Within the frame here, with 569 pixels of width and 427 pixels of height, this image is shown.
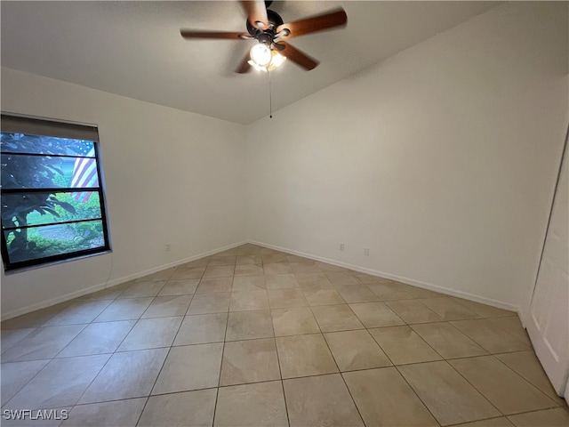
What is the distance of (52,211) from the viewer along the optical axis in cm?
242

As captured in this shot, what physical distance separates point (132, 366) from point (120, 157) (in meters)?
2.42

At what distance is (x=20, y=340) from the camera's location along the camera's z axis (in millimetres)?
1831

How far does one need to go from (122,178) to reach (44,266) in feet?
4.07

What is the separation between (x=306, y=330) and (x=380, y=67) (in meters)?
3.24

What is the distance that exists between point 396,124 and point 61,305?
175 inches

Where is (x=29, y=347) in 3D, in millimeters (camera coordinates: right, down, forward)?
(-2102, 1104, 1757)

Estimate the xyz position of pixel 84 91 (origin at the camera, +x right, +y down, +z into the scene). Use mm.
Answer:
(-2263, -1386, 2414)

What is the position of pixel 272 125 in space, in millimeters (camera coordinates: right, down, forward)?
(-222, -1620, 3938)

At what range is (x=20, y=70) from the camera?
2.02 metres

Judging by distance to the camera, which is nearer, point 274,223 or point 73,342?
point 73,342

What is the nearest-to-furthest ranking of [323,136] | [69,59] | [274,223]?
[69,59] → [323,136] → [274,223]

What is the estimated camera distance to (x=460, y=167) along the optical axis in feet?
7.66

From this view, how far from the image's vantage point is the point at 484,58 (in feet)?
7.01

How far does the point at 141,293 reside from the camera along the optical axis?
103 inches

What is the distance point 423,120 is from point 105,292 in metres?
4.39

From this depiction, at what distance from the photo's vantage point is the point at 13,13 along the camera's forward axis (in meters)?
1.52

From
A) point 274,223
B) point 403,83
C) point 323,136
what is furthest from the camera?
point 274,223

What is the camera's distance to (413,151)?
2607 mm

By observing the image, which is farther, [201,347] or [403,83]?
[403,83]

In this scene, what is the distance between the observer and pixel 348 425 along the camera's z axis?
1.21 m

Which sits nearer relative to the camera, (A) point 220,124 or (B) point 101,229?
(B) point 101,229

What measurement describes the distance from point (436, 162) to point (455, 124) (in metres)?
0.41
